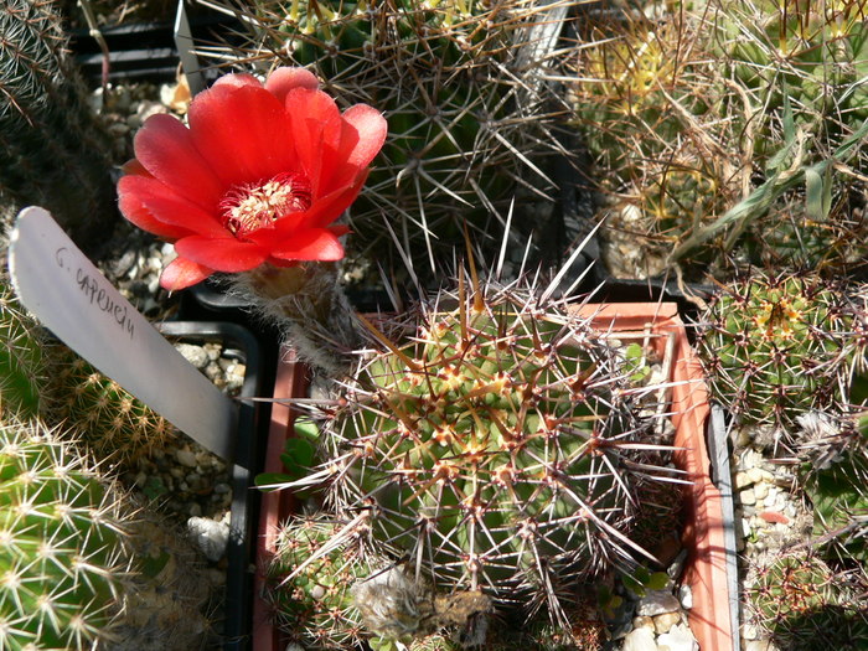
I'm curious how wide the white plastic tag at x=113, y=331 is.
=> Approx. 1.3 cm
How wide do my fingers need to spread to hold the red cactus flower?
=> Approx. 5.2 cm
Give me the range from the camera to the white plastic tag at x=113, y=331.
=> Approx. 23.8 cm
10 cm wide hole, the spiny cactus cluster at x=491, y=447 pass or not
=> Yep
Based on this photo, what's the distance between the red cactus flower at x=249, y=175 and the white plastic tag at x=113, y=331?
=> Approx. 4.2 cm
